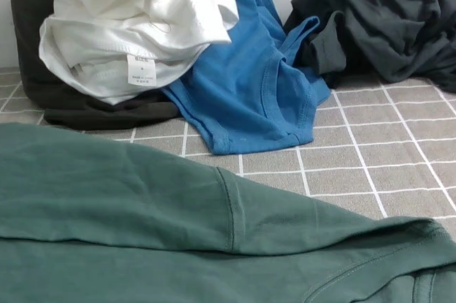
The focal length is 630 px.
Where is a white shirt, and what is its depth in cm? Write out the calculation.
Location: (143, 12)
Endpoints: (40, 35), (228, 35)
Apparent size = 228 - 40 = 188 px
Physical size: about 17.7 cm
Depth = focal length * physical size / apparent size = 630 * 17.7 / 188 = 59.3 cm
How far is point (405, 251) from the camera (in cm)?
38.4
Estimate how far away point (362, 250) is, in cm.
39.9
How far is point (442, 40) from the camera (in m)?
0.62
